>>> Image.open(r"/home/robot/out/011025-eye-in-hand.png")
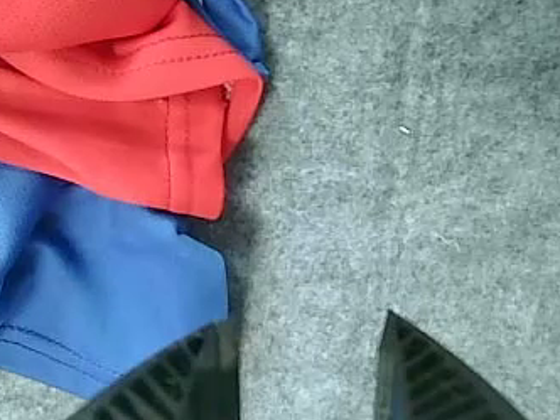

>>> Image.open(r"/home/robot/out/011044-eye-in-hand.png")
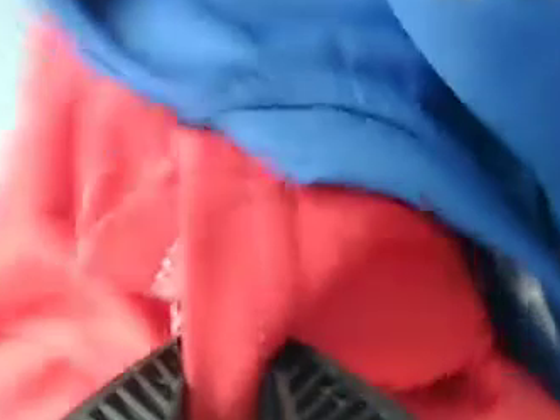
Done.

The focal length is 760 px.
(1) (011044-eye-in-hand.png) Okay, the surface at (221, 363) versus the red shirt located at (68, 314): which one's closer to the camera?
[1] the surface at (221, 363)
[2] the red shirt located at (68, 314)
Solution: 1
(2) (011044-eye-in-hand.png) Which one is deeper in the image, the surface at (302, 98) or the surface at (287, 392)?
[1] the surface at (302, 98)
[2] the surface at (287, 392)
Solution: 1
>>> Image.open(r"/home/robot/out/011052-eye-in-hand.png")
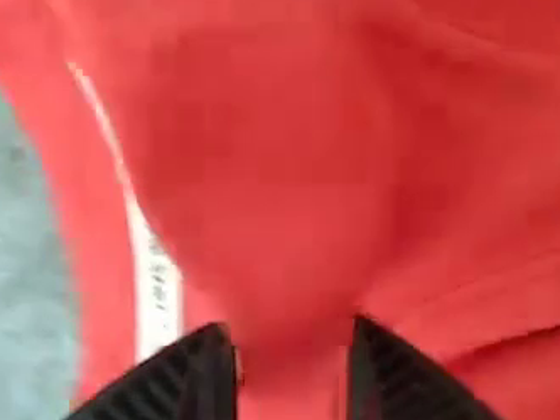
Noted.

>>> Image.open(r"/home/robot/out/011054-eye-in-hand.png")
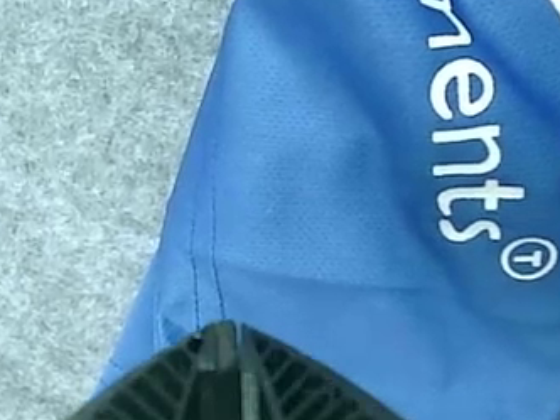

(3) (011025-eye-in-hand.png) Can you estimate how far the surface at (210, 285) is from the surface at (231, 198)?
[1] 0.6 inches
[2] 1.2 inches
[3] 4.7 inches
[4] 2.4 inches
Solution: 2
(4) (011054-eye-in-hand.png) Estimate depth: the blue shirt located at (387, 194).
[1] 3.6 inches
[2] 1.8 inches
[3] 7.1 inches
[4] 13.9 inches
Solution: 3
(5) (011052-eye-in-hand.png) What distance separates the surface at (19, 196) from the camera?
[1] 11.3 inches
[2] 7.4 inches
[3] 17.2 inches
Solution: 2
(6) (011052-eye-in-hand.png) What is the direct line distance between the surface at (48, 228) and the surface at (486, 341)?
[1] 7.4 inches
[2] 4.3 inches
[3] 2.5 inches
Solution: 2
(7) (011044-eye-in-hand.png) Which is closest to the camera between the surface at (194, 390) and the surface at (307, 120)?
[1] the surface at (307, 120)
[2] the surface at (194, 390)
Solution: 2
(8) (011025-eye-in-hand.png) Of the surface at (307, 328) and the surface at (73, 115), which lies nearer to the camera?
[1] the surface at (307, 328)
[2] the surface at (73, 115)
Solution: 2
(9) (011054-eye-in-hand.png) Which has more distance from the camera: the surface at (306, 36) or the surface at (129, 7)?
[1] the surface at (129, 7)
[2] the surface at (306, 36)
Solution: 1
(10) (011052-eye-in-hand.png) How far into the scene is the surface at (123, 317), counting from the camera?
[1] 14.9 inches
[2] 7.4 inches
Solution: 2
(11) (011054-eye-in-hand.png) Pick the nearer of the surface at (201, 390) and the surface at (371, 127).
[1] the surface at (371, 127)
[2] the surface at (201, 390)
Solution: 2
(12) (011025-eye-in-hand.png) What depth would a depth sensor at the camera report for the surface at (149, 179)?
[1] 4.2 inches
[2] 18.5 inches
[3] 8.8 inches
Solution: 3
